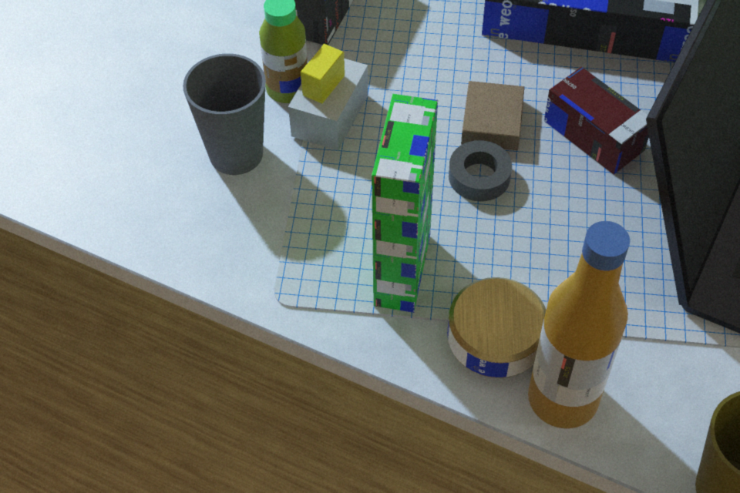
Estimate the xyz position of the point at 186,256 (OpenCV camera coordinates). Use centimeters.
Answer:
(-17.0, 1.0, 104.3)

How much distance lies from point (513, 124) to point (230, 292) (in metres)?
0.32

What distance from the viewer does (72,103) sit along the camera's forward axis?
1154mm

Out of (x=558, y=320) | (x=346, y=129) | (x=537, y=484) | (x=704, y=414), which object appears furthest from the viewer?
(x=537, y=484)

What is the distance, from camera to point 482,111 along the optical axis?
3.640ft

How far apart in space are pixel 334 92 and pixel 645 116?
0.977 ft

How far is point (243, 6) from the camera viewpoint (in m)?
1.23

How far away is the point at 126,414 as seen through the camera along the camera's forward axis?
1.62m

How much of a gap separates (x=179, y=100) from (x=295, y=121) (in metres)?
0.14

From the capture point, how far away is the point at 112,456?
1.58 metres

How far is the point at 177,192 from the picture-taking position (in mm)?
1086

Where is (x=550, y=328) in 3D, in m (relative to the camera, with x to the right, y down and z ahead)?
(0.135, 0.061, 0.843)

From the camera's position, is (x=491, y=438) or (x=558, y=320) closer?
(x=558, y=320)

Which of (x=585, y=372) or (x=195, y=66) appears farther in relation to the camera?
(x=195, y=66)

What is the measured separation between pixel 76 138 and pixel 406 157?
16.45 inches

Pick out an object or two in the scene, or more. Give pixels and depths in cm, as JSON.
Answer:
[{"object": "box", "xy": [403, 200], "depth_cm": 87.1}]

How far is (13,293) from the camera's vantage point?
5.717ft

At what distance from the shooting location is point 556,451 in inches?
36.52
